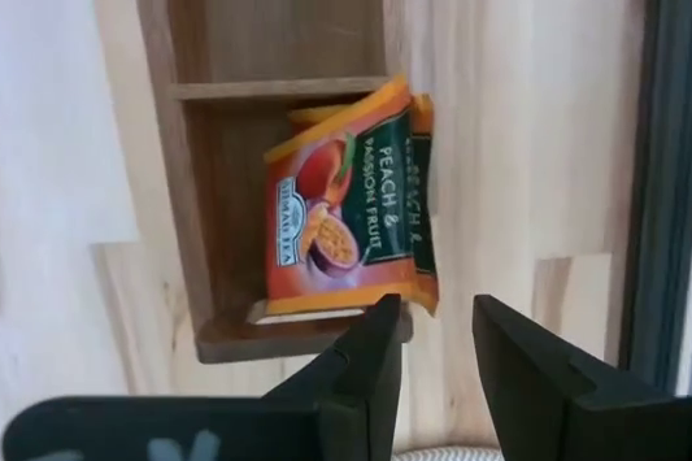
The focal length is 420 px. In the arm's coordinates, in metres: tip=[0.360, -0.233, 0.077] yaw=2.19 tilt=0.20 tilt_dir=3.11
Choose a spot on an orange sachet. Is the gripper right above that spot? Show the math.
Orange sachet: pixel (351, 213)
Going straight down, the gripper lands at: (426, 287)
Offset right in the image ≈ -0.021 m
Offset up in the image ≈ 0.020 m
Image right, in the arm's axes = (cos(yaw), sin(yaw)) = (cos(2.19), sin(2.19)) = (-0.580, 0.814)
Image up, in the arm's axes = (-sin(yaw), cos(yaw)) = (-0.814, -0.580)
Move = offset right * image right + offset up * image up = -0.021 * (-0.580, 0.814) + 0.020 * (-0.814, -0.580) = (-0.004, -0.029) m
Target = tip + move = (0.360, -0.233) + (-0.004, -0.029) = (0.356, -0.262) m
Distance to move = sqrt((-0.004)^2 + (-0.029)^2) = 0.029 m
Lined up (within 0.02 m)? 0.029 >= 0.02, so no
